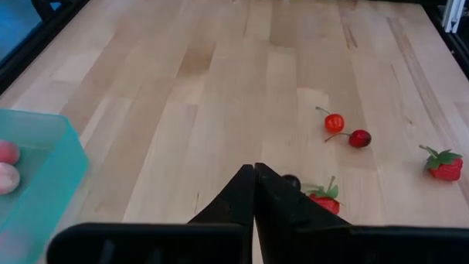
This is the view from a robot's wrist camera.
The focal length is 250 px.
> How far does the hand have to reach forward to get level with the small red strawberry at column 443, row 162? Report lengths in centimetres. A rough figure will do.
16 cm
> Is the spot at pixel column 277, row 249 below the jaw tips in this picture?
yes
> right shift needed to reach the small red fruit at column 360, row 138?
yes
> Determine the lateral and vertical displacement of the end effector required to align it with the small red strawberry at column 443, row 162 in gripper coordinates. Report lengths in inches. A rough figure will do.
right 9 in, down 3 in
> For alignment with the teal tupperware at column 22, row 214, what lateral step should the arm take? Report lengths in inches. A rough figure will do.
left 7 in
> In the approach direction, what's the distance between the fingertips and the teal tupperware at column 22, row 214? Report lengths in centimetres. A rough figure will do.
8 cm
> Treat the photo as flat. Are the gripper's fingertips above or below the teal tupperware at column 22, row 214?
above
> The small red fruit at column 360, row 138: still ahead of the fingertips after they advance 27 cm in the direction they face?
no
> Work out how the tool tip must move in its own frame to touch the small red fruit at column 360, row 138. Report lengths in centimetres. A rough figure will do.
right 15 cm, down 6 cm, forward 20 cm
